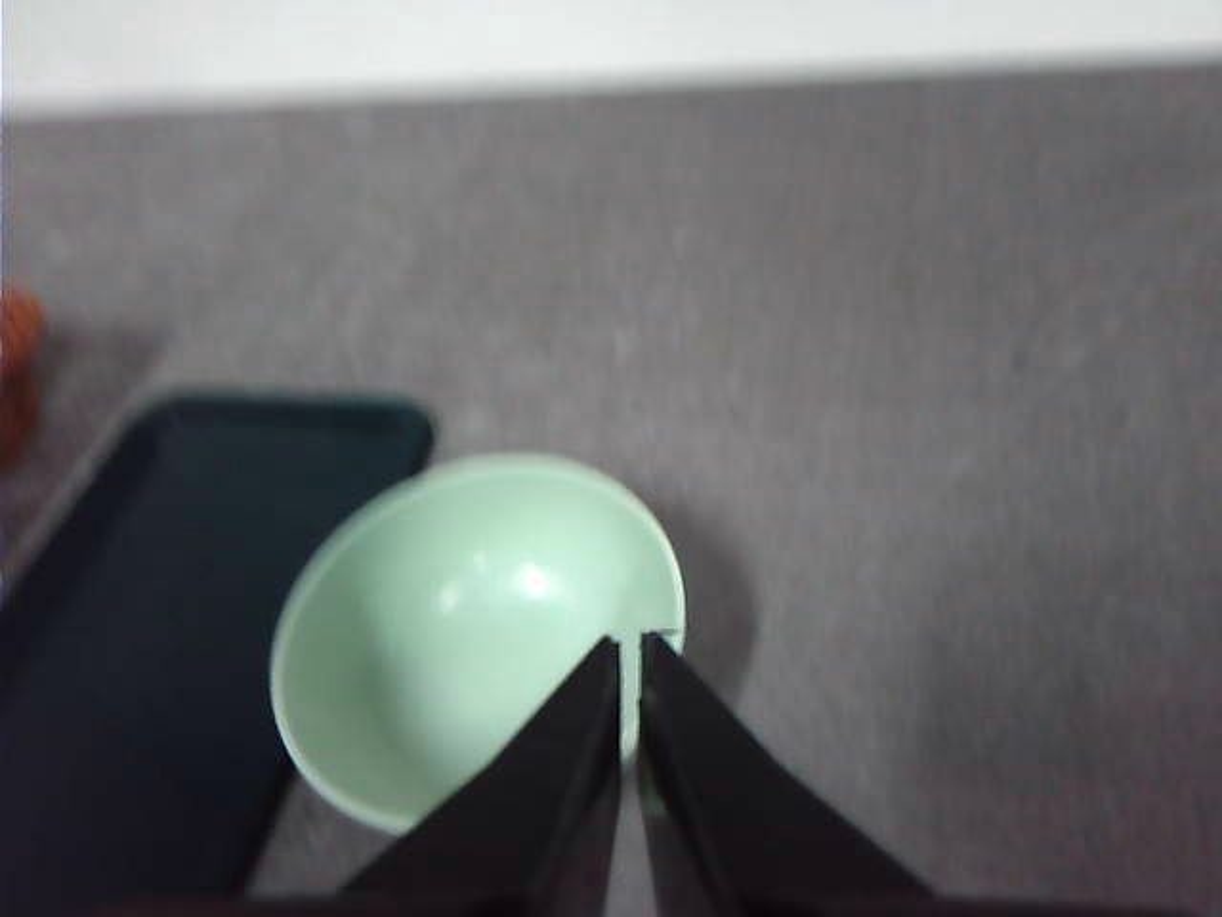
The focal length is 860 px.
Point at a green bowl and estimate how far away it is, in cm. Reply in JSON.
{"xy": [451, 602], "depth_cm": 35.6}
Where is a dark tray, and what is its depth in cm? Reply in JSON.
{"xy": [142, 755], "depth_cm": 32.4}
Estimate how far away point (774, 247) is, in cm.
47.5
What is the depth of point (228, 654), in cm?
34.8
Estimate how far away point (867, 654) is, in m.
0.317
